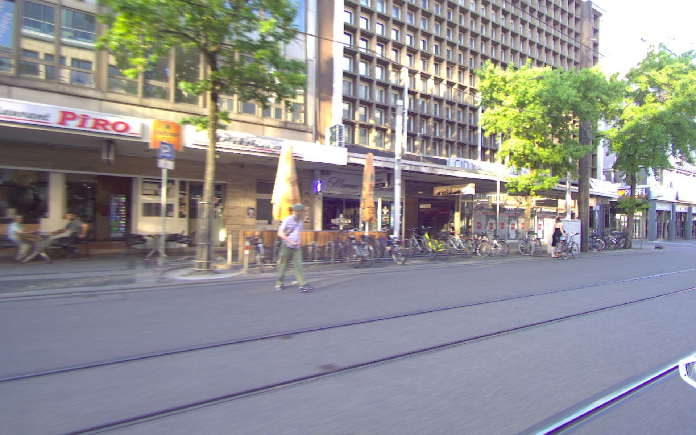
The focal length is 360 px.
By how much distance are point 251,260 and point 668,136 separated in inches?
918

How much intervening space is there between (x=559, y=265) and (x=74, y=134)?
50.2ft

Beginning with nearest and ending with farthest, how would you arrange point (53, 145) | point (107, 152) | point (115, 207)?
point (107, 152)
point (53, 145)
point (115, 207)

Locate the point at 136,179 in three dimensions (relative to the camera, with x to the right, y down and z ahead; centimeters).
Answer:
(-711, -129, 1184)

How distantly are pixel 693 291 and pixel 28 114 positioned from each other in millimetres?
15954

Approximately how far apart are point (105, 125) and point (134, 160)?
2.90 metres

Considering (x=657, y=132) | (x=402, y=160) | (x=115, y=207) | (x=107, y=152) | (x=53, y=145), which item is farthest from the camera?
(x=657, y=132)

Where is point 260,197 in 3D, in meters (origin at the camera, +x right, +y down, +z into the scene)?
(-3.70, -0.89, 14.68)

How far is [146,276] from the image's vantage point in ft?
26.5

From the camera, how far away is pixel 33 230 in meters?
10.0

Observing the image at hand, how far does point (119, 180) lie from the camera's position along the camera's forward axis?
16.4m

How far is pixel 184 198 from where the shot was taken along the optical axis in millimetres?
12938

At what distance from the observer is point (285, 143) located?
10419 mm

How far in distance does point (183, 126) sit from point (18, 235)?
17.3 ft

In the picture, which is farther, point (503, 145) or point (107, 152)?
point (503, 145)

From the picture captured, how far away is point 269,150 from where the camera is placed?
1149 centimetres

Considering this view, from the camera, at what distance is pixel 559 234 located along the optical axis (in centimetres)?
1501

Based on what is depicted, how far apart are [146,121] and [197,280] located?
4.71 m

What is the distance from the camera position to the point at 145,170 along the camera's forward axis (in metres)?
12.0

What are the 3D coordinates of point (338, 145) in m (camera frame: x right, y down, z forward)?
(-0.45, -2.55, 12.77)

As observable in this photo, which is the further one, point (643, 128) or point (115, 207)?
point (643, 128)

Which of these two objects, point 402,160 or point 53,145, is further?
point 402,160

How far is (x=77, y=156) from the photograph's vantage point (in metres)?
11.0
